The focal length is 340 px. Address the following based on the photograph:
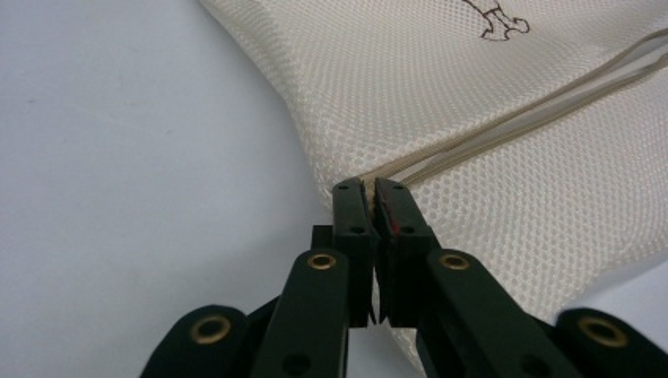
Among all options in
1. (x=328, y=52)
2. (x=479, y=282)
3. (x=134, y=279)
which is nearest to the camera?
(x=479, y=282)

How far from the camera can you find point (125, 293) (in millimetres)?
146

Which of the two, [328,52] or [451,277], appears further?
[328,52]

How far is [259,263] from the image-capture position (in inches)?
6.15

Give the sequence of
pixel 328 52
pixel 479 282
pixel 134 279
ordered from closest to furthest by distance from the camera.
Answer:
pixel 479 282, pixel 134 279, pixel 328 52

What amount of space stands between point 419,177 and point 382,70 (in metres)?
0.088

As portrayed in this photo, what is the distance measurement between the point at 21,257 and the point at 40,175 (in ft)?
0.143

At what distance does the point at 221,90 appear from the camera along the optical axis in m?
0.208

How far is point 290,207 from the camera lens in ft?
0.565

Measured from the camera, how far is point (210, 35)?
23.4cm

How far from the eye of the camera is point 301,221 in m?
0.169

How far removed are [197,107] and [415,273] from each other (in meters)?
0.171

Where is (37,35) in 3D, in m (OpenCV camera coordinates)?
(-0.194, -0.100, 0.221)

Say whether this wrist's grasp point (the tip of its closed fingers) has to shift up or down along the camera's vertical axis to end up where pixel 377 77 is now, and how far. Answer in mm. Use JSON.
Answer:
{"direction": "up", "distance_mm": 76}

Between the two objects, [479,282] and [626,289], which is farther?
[626,289]

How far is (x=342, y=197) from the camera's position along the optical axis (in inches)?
3.81

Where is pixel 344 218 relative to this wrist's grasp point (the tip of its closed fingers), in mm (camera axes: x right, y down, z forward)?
(-7, 0, -27)

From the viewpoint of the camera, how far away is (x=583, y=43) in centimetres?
25.1

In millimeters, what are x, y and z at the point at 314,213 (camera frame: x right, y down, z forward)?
(-10, 12, 171)

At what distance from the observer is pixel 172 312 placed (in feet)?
0.470

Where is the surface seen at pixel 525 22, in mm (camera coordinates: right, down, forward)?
(149, -130, 264)

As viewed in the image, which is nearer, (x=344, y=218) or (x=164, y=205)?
(x=344, y=218)

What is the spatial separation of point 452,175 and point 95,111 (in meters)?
0.199

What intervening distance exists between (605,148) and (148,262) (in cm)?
24.8

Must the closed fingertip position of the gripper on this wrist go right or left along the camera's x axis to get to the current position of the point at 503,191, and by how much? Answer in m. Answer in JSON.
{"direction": "right", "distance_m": 0.073}

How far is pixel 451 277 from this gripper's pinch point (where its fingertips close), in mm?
50

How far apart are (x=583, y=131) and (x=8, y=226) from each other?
0.303 m
